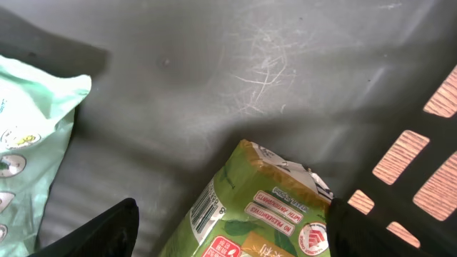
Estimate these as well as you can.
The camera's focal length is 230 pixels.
The teal packet seen at (40,96) is placed, relative to the green packet seen at (255,215), to the left in this shot.
The vertical direction in the image that takes the gripper away from the teal packet seen at (40,96) is down.
the on-screen vertical direction for getting the green packet seen at (255,215) to the teal packet seen at (40,96) is up
